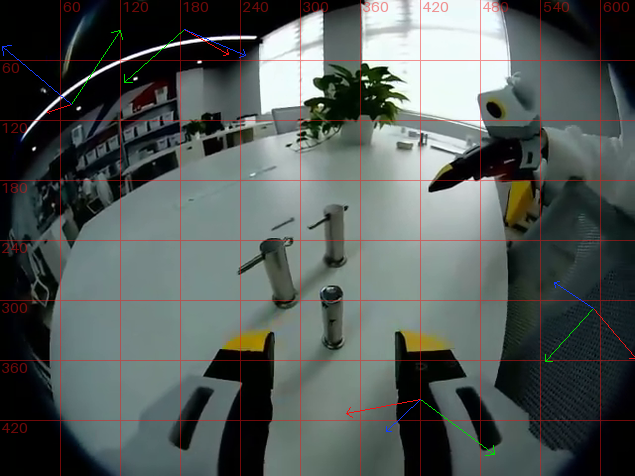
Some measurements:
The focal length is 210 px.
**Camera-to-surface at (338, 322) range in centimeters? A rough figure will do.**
13 cm

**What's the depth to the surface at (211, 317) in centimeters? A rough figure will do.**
17 cm

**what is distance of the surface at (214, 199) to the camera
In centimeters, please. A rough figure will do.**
39 cm

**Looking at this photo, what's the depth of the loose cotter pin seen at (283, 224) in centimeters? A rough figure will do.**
30 cm

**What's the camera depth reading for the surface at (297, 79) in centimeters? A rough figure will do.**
264 cm

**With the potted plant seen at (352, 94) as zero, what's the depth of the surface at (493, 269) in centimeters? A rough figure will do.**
-44 cm

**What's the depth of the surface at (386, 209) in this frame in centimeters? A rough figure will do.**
33 cm

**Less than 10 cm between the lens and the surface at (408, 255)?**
Nope

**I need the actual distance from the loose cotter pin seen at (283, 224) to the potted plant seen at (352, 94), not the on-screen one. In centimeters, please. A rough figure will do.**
66 cm

